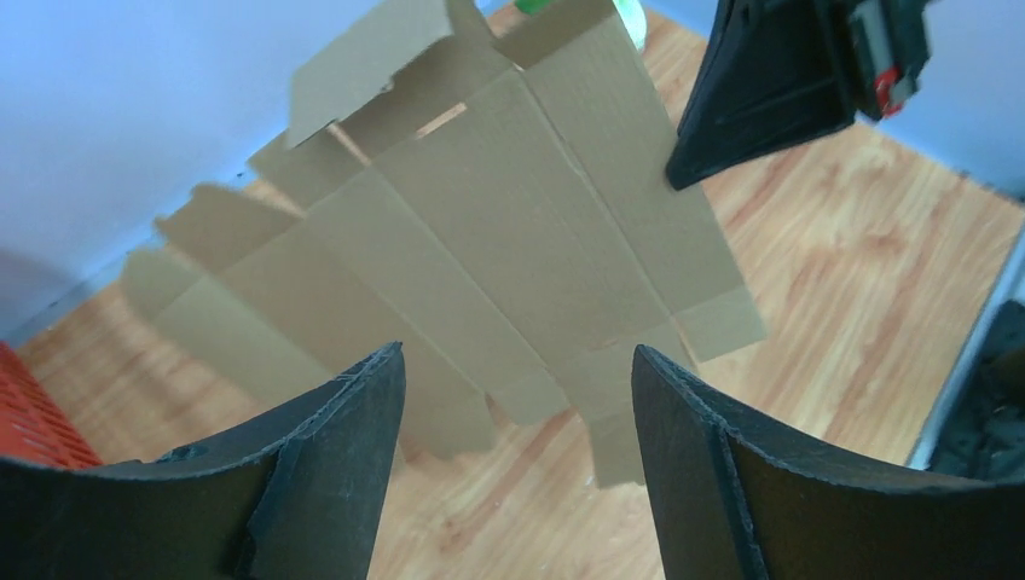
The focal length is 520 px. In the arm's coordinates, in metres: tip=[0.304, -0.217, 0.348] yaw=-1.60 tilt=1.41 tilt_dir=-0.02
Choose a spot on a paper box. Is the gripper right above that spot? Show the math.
Paper box: pixel (492, 241)
Going straight down, the gripper lands at: (526, 511)
Error right in the picture ≈ -0.016 m
Error up in the picture ≈ 0.104 m
Picture right, in the arm's axes = (cos(yaw), sin(yaw)) = (cos(-1.60), sin(-1.60)) = (-0.029, -1.000)
Picture up, in the arm's axes = (-sin(yaw), cos(yaw)) = (1.000, -0.029)
Move = error right · picture right + error up · picture up = -0.016 · (-0.029, -1.000) + 0.104 · (1.000, -0.029) = (0.104, 0.013) m
Target = tip + move = (0.304, -0.217) + (0.104, 0.013) = (0.408, -0.204) m
Distance to move = √(0.104² + 0.013²) = 0.105 m
Lined up (within 0.02 m)? 0.105 ≥ 0.02, so no
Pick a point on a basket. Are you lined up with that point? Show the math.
Basket: pixel (40, 440)
Going straight down, the gripper lands at: (526, 511)
Error right in the picture ≈ -0.349 m
Error up in the picture ≈ 0.031 m
Picture right, in the arm's axes = (cos(yaw), sin(yaw)) = (cos(-1.60), sin(-1.60)) = (-0.029, -1.000)
Picture up, in the arm's axes = (-sin(yaw), cos(yaw)) = (1.000, -0.029)
Move = error right · picture right + error up · picture up = -0.349 · (-0.029, -1.000) + 0.031 · (1.000, -0.029) = (0.041, 0.348) m
Target = tip + move = (0.304, -0.217) + (0.041, 0.348) = (0.345, 0.131) m
Distance to move = √(0.041² + 0.348²) = 0.350 m
Lined up (within 0.02 m)? 0.350 ≥ 0.02, so no
